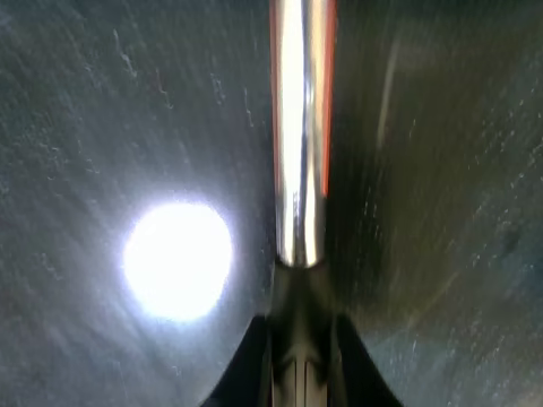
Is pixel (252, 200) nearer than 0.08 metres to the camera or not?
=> no
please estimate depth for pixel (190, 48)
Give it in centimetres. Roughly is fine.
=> 11 centimetres
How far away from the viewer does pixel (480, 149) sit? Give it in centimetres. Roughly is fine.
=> 11 centimetres
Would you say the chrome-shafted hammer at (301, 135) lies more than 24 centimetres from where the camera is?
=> no
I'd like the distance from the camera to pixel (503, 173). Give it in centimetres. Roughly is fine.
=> 11 centimetres
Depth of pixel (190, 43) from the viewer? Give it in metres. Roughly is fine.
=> 0.11 metres
